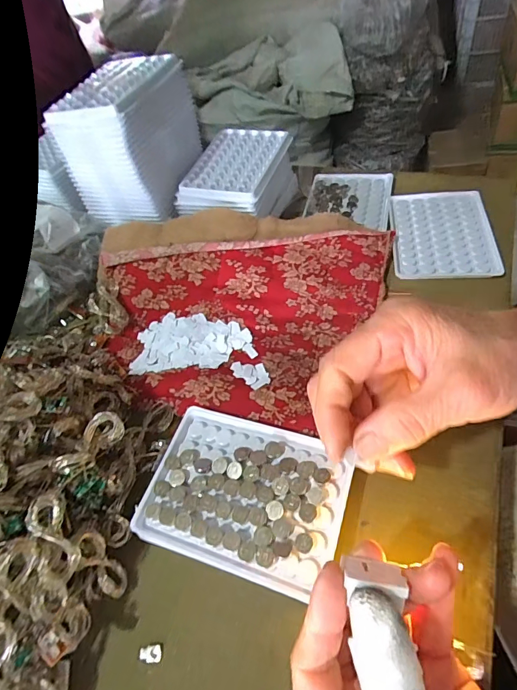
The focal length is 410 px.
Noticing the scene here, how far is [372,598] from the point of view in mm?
166

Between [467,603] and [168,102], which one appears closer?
[467,603]

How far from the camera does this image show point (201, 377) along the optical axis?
1.122 ft

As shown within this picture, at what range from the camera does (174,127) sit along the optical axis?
16.68 inches

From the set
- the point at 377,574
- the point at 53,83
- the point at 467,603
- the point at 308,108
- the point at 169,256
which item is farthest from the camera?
the point at 308,108

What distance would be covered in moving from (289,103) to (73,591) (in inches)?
58.47

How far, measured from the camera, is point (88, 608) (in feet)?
0.821

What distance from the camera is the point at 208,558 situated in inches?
10.04

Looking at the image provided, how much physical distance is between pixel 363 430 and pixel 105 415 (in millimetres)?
177

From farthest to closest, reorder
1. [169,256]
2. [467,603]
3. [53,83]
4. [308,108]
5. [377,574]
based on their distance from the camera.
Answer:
[308,108]
[53,83]
[169,256]
[467,603]
[377,574]

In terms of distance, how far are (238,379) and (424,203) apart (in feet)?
0.970

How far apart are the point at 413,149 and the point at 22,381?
5.638 feet

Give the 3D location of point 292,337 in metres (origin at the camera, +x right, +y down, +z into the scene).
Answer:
(0.030, -0.006, 0.363)

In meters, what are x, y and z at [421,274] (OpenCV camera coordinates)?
(0.157, -0.068, 0.393)

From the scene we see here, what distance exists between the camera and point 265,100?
134.9 cm

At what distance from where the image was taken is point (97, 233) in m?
0.442

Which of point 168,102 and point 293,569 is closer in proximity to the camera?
point 293,569

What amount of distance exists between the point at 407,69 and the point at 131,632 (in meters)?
1.709

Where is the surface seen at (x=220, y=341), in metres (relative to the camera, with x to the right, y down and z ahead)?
(-0.035, -0.003, 0.366)

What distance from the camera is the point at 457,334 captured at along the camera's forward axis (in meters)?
0.186

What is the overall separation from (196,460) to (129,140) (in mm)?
291

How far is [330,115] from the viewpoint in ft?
4.629

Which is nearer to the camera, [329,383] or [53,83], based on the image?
[329,383]
